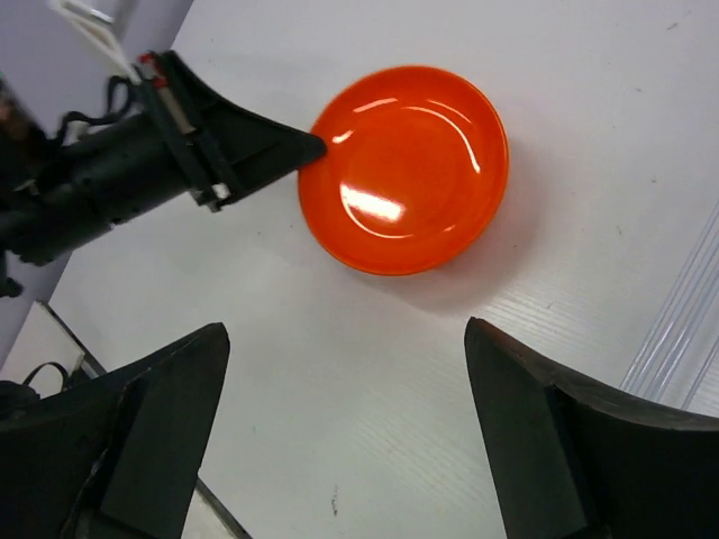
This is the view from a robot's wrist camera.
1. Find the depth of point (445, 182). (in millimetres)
301
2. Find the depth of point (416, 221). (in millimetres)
306
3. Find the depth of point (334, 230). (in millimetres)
320
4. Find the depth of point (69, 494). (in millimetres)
69
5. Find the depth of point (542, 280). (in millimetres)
310
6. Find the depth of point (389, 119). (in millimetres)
323
